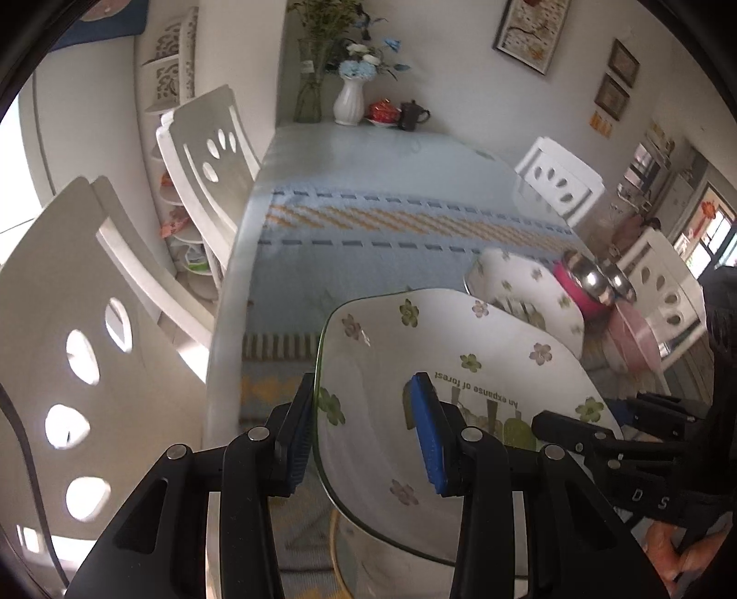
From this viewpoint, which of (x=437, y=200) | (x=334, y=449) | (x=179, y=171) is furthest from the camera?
(x=437, y=200)

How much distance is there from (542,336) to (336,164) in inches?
18.68

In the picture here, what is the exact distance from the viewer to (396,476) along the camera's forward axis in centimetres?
11.8

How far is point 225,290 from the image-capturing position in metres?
0.272

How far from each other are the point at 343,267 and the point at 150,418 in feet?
0.886

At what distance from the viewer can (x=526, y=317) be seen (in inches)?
12.61

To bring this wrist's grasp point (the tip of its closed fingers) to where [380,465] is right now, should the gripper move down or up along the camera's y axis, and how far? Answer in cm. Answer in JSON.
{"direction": "down", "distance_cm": 3.9}

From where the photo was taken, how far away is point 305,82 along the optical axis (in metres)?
0.596

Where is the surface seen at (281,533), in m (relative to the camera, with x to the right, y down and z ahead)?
(-0.060, 0.161, 0.147)

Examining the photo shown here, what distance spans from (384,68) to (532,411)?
92.4 cm

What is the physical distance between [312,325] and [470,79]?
3.220 feet

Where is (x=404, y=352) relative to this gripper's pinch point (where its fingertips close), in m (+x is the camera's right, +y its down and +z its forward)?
(0.023, -0.008, 0.032)

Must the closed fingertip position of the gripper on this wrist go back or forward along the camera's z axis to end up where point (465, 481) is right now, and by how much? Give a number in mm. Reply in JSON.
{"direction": "back", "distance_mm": 64}

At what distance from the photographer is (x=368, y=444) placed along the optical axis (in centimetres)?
12.1

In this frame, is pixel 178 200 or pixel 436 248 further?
pixel 178 200

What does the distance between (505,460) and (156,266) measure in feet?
1.106

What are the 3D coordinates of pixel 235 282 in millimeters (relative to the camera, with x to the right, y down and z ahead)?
(-139, -26, 280)

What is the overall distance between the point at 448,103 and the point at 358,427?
1.025 metres

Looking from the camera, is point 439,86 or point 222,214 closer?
point 222,214

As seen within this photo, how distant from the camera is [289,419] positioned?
0.089 meters

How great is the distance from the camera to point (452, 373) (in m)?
0.169

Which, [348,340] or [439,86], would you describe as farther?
[439,86]

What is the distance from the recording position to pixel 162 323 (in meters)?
0.937

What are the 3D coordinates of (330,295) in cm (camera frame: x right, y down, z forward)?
(-3.6, -1.2, 29.0)

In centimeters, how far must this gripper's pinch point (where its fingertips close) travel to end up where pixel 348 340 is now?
2.8

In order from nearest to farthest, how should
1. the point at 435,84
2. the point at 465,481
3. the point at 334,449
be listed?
the point at 465,481
the point at 334,449
the point at 435,84

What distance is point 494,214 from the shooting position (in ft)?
1.599
